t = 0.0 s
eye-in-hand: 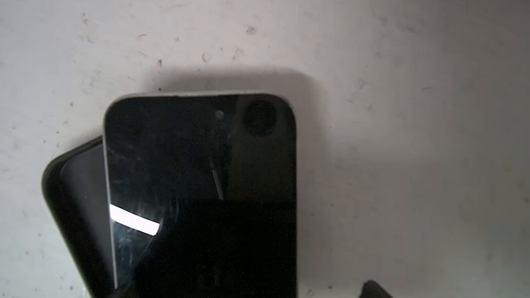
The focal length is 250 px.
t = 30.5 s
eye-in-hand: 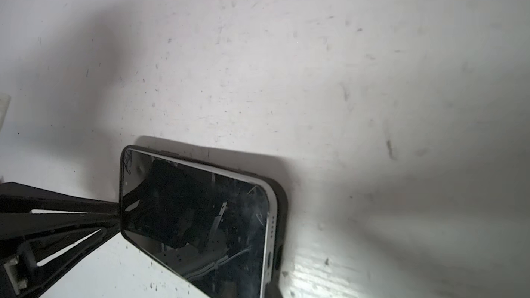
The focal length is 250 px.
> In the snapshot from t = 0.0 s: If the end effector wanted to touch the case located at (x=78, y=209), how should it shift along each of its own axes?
0.074 meters left, 0.016 meters up and 0.027 meters forward to get there.
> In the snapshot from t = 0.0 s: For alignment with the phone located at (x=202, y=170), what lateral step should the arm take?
Roughly 0.015 meters left for the phone located at (x=202, y=170).
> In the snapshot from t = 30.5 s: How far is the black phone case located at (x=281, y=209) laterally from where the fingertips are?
For the black phone case located at (x=281, y=209): 0.018 meters right.
